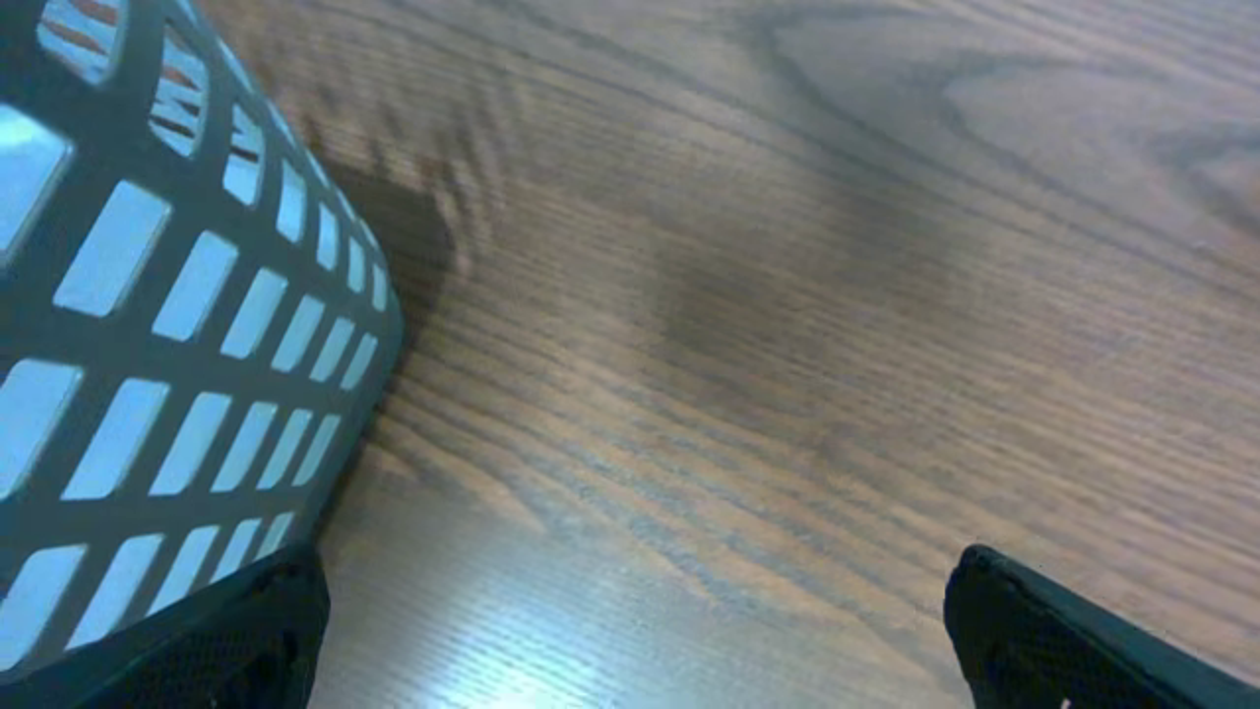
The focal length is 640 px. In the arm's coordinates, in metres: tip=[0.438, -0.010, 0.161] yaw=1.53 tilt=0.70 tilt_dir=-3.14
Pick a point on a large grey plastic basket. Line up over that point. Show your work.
Large grey plastic basket: at (203, 323)
Going straight down, the gripper lands at: (642, 541)
Gap right in the image: about -0.098 m
Gap up in the image: about 0.050 m
Image right, in the arm's axes = (cos(yaw), sin(yaw)) = (cos(1.53), sin(1.53)) = (0.041, 0.999)
Image up, in the arm's axes = (-sin(yaw), cos(yaw)) = (-0.999, 0.041)
Move = gap right * image right + gap up * image up = -0.098 * (0.041, 0.999) + 0.050 * (-0.999, 0.041) = (-0.054, -0.096) m
Target = tip + move = (0.438, -0.010) + (-0.054, -0.096) = (0.384, -0.106) m
Length of the move = sqrt((-0.054)^2 + (-0.096)^2) = 0.110 m
Lined up before moving (within 0.02 m)? 0.110 >= 0.02, so no
